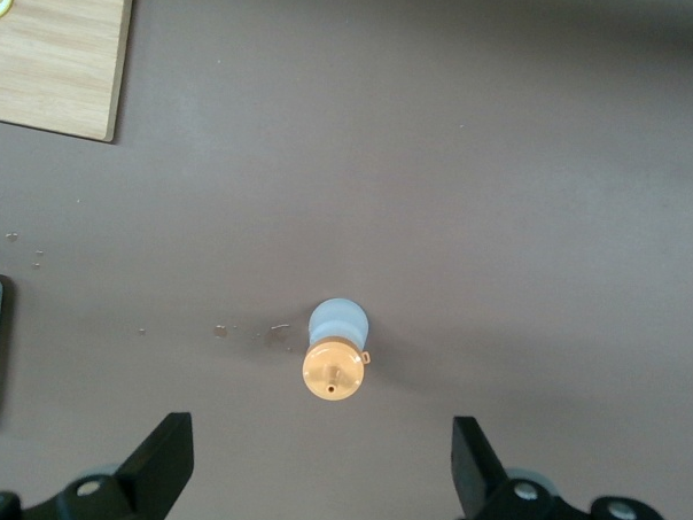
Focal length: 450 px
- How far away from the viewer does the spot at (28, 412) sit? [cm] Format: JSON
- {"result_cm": 55.9}
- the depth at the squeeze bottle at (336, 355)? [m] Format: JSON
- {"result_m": 0.379}
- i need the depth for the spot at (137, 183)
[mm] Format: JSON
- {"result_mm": 525}
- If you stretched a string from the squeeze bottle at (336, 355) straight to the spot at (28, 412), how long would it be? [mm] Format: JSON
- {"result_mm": 445}
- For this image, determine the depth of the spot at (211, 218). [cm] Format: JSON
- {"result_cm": 52.8}
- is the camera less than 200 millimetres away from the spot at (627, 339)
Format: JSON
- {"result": false}
